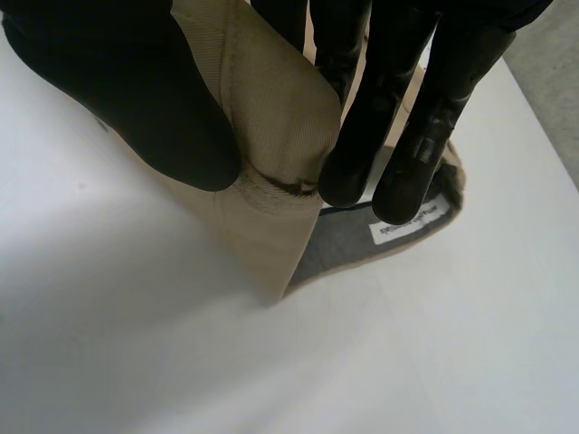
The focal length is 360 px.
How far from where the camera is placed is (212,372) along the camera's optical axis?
192 millimetres

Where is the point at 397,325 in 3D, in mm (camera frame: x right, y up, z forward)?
(86, -86, 276)

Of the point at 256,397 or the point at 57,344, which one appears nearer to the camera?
the point at 57,344

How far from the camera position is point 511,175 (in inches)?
18.91

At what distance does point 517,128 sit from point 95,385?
0.635 metres

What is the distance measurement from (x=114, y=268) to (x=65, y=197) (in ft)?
0.149

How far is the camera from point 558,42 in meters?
0.588

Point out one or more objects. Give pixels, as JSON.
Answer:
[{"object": "waistband", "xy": [272, 118]}]

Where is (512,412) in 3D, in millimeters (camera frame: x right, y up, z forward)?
(197, -173, 307)

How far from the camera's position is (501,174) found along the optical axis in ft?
1.522

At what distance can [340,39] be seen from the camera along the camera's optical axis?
0.124 meters

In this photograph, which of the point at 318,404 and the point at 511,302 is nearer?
the point at 318,404

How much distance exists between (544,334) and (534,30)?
1.725ft

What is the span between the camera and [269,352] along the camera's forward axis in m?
0.212

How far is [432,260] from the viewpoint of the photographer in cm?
32.5

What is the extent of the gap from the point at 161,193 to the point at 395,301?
0.195 m

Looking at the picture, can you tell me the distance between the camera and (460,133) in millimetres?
442

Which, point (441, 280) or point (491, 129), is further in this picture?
point (491, 129)
